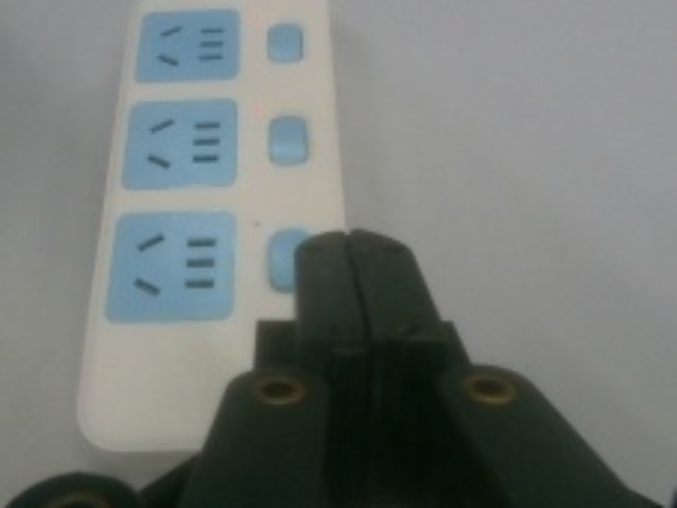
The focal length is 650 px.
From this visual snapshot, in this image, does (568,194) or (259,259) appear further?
(568,194)

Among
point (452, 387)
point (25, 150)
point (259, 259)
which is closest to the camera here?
point (452, 387)

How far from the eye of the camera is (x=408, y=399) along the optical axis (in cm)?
8.3

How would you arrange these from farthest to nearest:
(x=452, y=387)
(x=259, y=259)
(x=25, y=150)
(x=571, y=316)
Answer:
(x=25, y=150) → (x=571, y=316) → (x=259, y=259) → (x=452, y=387)

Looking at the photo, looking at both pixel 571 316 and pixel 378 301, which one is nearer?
pixel 378 301

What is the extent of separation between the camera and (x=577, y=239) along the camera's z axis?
21.9 cm

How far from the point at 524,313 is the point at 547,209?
4.1cm

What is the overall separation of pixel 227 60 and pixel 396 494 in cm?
16.7

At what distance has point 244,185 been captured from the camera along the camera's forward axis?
0.620 feet

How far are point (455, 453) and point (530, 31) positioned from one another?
0.234 meters

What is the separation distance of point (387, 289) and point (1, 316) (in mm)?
152

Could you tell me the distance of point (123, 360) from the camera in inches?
6.38

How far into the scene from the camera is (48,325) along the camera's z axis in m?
0.196

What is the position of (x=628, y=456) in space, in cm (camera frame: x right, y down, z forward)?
(8.0, 5.6, 18.6)

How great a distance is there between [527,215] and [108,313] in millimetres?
139

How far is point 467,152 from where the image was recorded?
234 millimetres

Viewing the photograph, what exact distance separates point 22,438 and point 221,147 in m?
0.103

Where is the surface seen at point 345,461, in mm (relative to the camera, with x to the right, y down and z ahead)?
(1, 26, 82)

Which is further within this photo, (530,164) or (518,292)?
(530,164)

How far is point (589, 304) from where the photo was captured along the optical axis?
0.208 metres

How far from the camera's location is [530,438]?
0.218 ft

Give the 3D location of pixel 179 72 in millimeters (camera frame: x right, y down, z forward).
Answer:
(-53, -60, 209)

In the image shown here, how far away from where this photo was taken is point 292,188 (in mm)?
189
